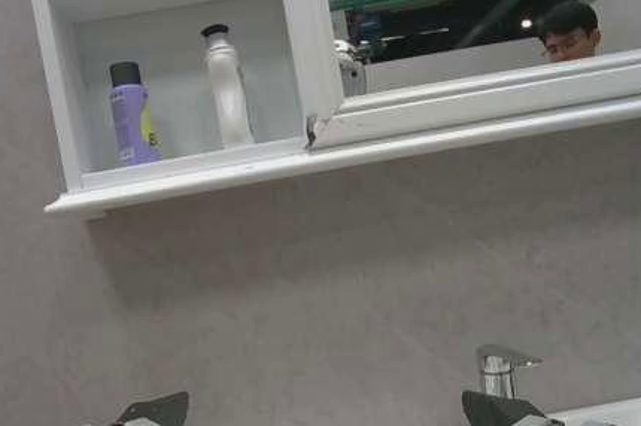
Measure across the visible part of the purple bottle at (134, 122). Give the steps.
Actual size: about 11.5 cm
Edge pixels: (124, 63), (141, 163)
Size in the image = sqrt((141 - 124)^2 + (163 - 63)^2) = 101 px
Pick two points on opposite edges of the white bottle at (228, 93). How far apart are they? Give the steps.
Actual size: about 14.1 cm
Edge pixels: (216, 26), (238, 145)
Size in the image = sqrt((238 - 216)^2 + (145 - 26)^2) = 121 px
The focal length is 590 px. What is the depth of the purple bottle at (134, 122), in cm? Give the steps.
Depth = focal length * actual size / size in the image = 590 * 11.5 / 101 = 67.2 cm
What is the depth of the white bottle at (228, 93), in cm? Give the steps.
Depth = focal length * actual size / size in the image = 590 * 14.1 / 121 = 68.8 cm
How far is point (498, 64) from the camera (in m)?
0.687
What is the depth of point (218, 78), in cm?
67.0
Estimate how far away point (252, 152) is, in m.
0.659
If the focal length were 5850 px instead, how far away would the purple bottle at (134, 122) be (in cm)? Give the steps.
Depth = focal length * actual size / size in the image = 5850 * 11.5 / 101 = 666.1 cm
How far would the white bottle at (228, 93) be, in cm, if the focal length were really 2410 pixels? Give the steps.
Depth = focal length * actual size / size in the image = 2410 * 14.1 / 121 = 280.8 cm
